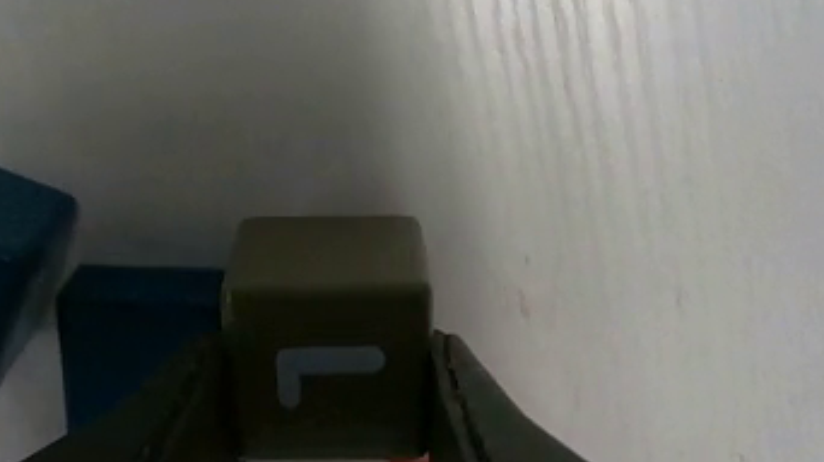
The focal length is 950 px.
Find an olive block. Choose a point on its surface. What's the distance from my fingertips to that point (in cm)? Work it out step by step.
Where the fingertips would meet: pixel (331, 355), depth ≈ 14.9 cm
Olive block: pixel (328, 340), depth ≈ 13.3 cm
Ahead = object depth - fingertip depth = 13.3 - 14.9 = -1.6 cm
Right of the fingertips ≈ 0.0 cm
Down from the fingertips ≈ -0.4 cm
Straight-line distance = √(ahead² + right² + down²) = √((-1.6)² + 0.0² + (-0.4)²) = 1.6 cm
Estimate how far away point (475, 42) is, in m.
0.15
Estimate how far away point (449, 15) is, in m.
0.15
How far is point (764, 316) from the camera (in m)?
0.17
